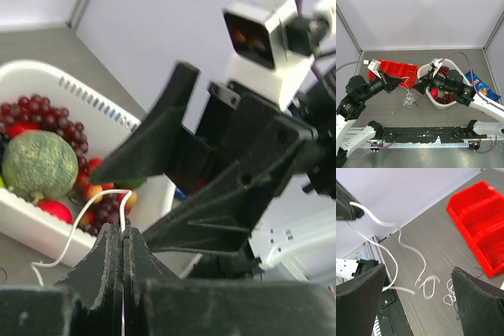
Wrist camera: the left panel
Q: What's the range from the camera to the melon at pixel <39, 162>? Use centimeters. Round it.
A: Maybe 48 centimeters.
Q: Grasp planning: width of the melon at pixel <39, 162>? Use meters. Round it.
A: Roughly 0.12 meters.
